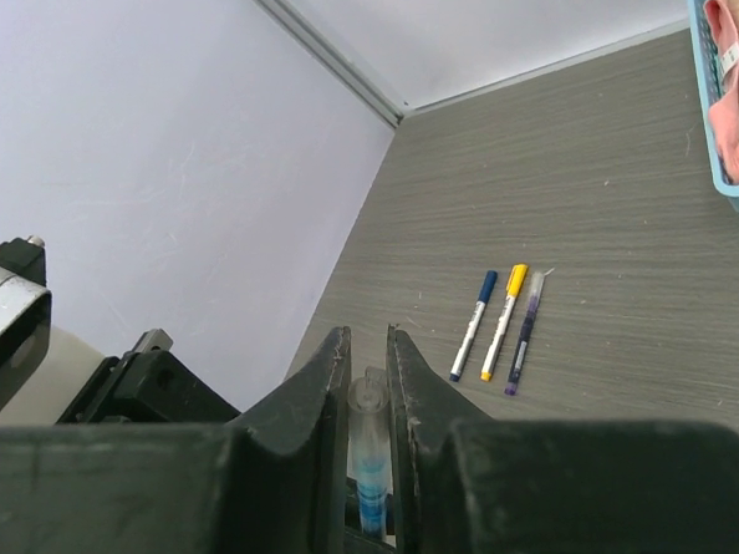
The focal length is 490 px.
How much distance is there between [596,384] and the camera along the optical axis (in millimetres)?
446

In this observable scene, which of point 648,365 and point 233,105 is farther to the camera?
point 233,105

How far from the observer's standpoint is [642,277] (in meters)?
0.461

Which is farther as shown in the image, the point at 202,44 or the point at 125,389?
the point at 202,44

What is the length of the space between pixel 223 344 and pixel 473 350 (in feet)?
1.451

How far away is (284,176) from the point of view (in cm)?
87.0

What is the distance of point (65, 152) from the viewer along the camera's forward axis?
0.669 metres

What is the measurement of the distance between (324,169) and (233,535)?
0.907 metres

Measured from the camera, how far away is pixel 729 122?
1.227 ft

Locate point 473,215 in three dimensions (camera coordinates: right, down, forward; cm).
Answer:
(14.3, -8.4, 67.2)

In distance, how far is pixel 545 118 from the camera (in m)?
0.658

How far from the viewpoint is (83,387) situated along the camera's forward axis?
0.165 meters

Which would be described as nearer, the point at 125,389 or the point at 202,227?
the point at 125,389

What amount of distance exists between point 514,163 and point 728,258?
0.994ft

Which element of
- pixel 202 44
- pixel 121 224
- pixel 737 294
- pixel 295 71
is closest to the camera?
pixel 737 294

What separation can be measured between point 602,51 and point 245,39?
556mm

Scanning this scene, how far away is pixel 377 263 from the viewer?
78.0 centimetres

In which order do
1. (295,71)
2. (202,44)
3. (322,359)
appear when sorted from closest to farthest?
(322,359)
(202,44)
(295,71)

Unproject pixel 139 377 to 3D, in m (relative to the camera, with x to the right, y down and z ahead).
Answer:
(-0.077, 0.034, 0.163)

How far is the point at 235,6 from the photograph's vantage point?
804mm

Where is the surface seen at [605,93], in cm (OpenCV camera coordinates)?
(29.4, -22.8, 60.3)

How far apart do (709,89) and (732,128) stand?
65mm

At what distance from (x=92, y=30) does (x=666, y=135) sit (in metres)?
0.751
